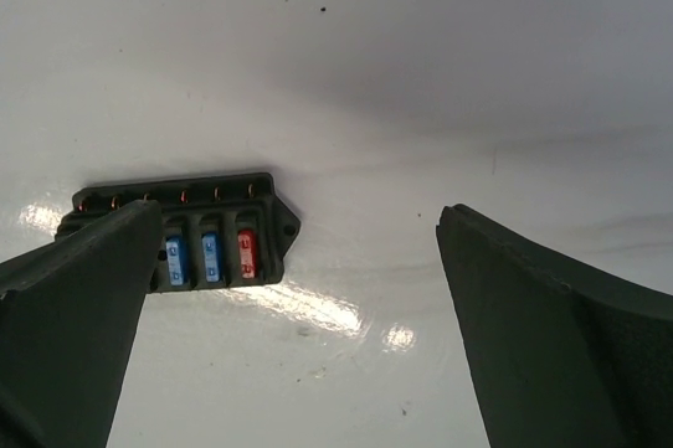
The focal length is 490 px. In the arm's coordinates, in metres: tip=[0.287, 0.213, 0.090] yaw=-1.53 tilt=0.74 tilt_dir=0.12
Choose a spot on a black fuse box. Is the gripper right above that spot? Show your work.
Black fuse box: at (229, 228)
Going straight down, the gripper lands at: (310, 169)
Offset right in the picture ≈ -0.033 m
Offset up in the picture ≈ -0.021 m
Picture right, in the arm's axes = (cos(yaw), sin(yaw)) = (cos(-1.53), sin(-1.53)) = (0.041, -0.999)
Picture up, in the arm's axes = (-sin(yaw), cos(yaw)) = (0.999, 0.041)
Move = offset right × picture right + offset up × picture up = -0.033 × (0.041, -0.999) + (-0.021) × (0.999, 0.041) = (-0.022, 0.032) m
Target = tip + move = (0.287, 0.213) + (-0.022, 0.032) = (0.265, 0.245) m
Length of the move = √((-0.022)² + 0.032²) = 0.039 m
Lined up (within 0.02 m)? 0.039 ≥ 0.02, so no
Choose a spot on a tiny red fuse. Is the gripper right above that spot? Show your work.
Tiny red fuse: at (248, 247)
Going straight down, the gripper lands at: (310, 169)
Offset right in the picture ≈ -0.022 m
Offset up in the picture ≈ -0.026 m
Picture right, in the arm's axes = (cos(yaw), sin(yaw)) = (cos(-1.53), sin(-1.53)) = (0.041, -0.999)
Picture up, in the arm's axes = (-sin(yaw), cos(yaw)) = (0.999, 0.041)
Move = offset right × picture right + offset up × picture up = -0.022 × (0.041, -0.999) + (-0.026) × (0.999, 0.041) = (-0.027, 0.021) m
Target = tip + move = (0.287, 0.213) + (-0.027, 0.021) = (0.260, 0.234) m
Length of the move = √((-0.027)² + 0.021²) = 0.034 m
Lined up (within 0.02 m)? 0.034 ≥ 0.02, so no
